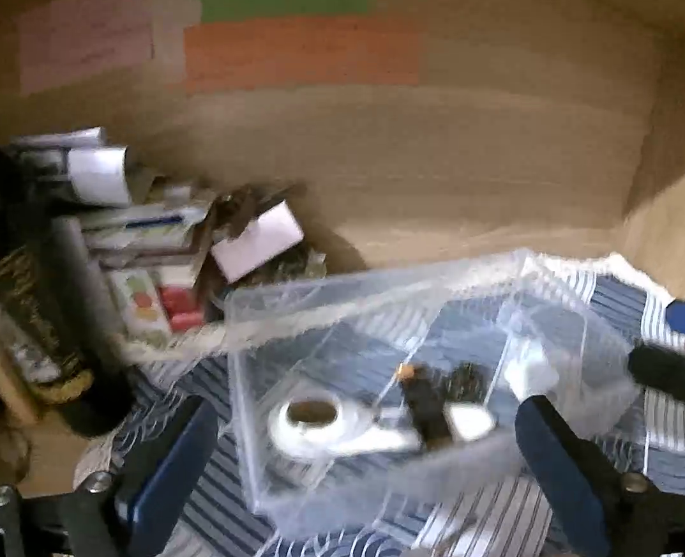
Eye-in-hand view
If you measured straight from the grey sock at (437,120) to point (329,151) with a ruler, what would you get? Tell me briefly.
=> I don't see the grey sock anywhere in the frame.
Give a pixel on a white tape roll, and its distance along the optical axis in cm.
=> (311,419), 22.5 centimeters
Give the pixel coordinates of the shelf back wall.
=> (431,147)
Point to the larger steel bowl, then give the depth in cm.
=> The camera can't see the larger steel bowl from here.
